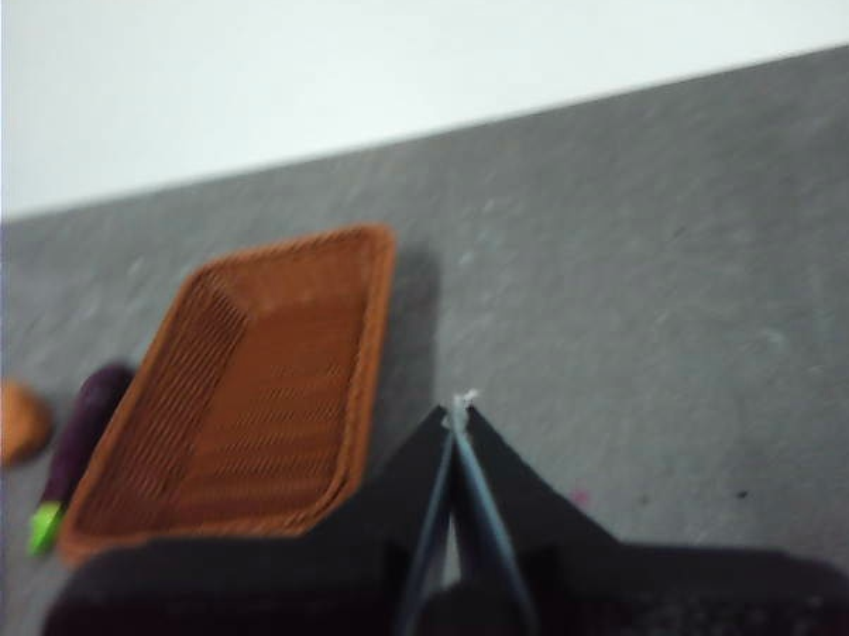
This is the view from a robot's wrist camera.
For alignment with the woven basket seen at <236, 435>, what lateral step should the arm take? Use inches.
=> Left by 6.7 inches
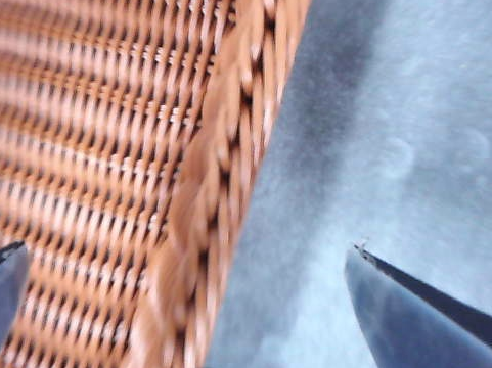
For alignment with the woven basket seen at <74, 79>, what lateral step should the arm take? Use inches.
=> Left by 2.1 inches
